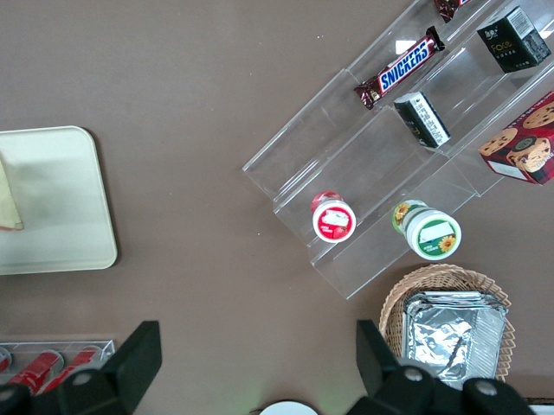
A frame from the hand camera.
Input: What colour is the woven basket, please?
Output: The woven basket is tan brown.
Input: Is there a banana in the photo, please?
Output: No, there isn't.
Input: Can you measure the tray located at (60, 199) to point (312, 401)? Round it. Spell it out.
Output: sixty-two centimetres
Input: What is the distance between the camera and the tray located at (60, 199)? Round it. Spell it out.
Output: sixty-two centimetres
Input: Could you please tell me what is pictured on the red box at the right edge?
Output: The red box has pictures of cookies with dark chips on it.
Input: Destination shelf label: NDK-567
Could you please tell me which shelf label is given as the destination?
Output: The destination shelf label is NDK-567.
